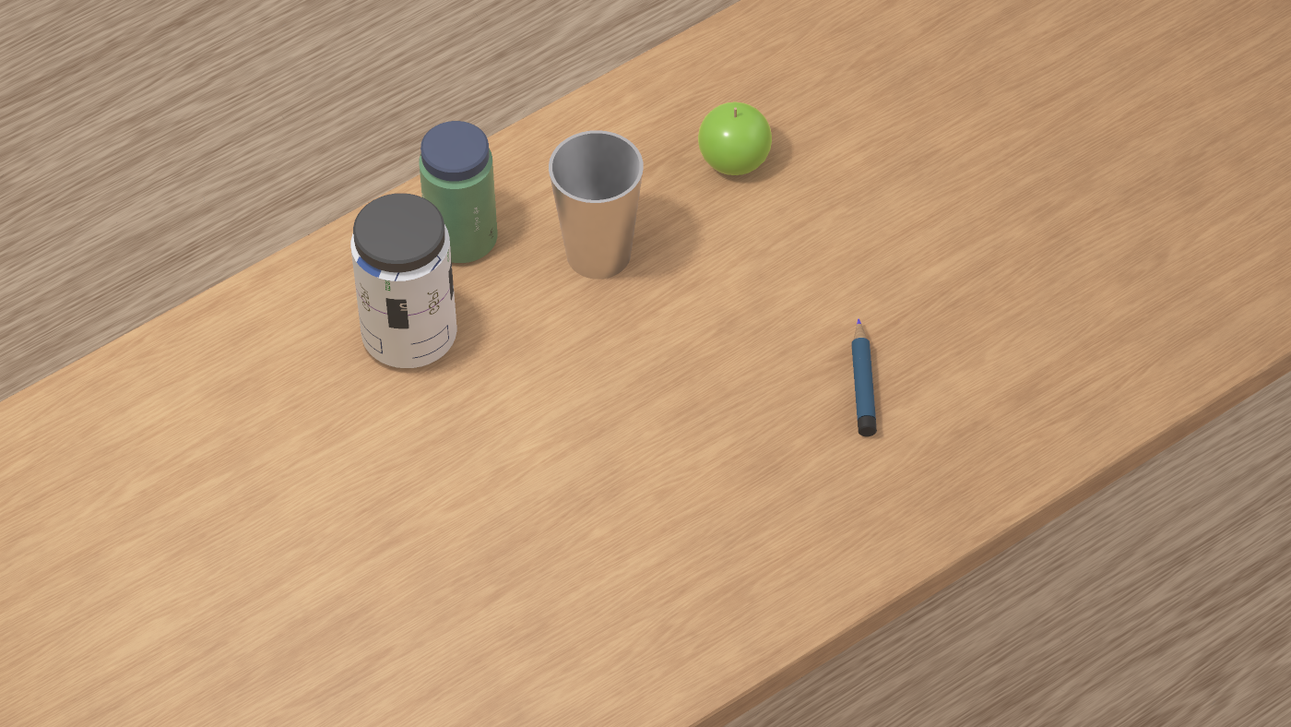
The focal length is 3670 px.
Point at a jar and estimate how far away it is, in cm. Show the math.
Location: (404, 280)
Endpoints: (355, 284), (452, 276)
Apparent size = sqrt((452 - 355)^2 + (284 - 276)^2) = 97 px
Actual size: about 7.9 cm
Distance from the camera = focal length * actual size / apparent size = 3670 * 7.9 / 97 = 298.9 cm
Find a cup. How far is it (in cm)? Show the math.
Location: (597, 200)
Endpoints: (580, 274), (601, 131)
Apparent size = sqrt((601 - 580)^2 + (274 - 131)^2) = 145 px
Actual size: about 12.4 cm
Distance from the camera = focal length * actual size / apparent size = 3670 * 12.4 / 145 = 313.8 cm
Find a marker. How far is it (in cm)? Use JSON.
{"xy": [863, 383], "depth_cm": 299.4}
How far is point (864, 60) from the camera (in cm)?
322.7
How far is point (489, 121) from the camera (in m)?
4.08
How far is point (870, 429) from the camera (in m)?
2.97
